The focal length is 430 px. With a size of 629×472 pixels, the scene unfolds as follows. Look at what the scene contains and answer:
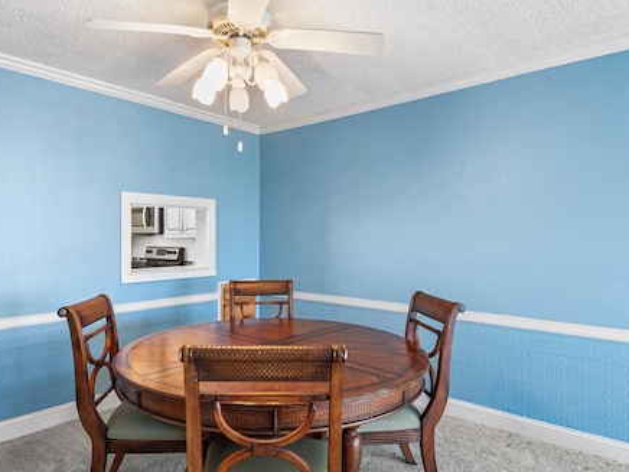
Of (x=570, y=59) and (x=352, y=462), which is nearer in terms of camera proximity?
(x=352, y=462)

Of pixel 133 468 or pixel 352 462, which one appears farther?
pixel 133 468

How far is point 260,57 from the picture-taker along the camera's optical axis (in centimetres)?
199

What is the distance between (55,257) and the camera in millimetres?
2830

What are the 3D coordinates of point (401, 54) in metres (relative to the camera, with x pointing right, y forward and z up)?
(0.53, 2.72, 1.13)

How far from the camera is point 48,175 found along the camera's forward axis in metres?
2.78

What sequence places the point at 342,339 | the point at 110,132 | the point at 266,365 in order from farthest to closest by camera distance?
the point at 110,132, the point at 342,339, the point at 266,365

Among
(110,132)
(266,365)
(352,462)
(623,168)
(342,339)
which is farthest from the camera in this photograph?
(110,132)

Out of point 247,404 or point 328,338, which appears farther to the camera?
point 328,338

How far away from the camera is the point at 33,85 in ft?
8.83

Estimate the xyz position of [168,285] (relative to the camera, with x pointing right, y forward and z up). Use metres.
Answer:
(-1.22, 3.51, -0.40)

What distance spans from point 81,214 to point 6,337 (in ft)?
3.01

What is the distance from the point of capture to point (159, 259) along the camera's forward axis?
5430mm

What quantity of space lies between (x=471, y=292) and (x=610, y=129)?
1.29 meters

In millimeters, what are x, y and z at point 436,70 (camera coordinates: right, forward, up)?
(817, 2997, 1132)

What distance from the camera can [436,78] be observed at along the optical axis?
3154 millimetres

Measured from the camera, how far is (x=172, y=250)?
17.6ft

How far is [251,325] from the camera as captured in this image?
8.26 ft

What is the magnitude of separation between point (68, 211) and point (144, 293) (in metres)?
0.86

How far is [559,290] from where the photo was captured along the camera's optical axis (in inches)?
111

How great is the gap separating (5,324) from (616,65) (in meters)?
3.97

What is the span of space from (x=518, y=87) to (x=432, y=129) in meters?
0.61

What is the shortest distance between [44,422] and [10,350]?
54 cm
